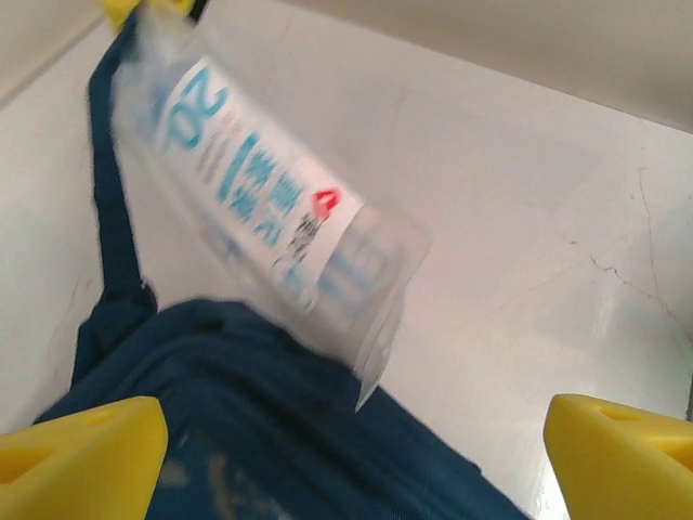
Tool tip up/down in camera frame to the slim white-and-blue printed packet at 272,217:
Up
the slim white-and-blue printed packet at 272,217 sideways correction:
2.9 cm left
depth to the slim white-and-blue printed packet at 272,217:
15.2 cm
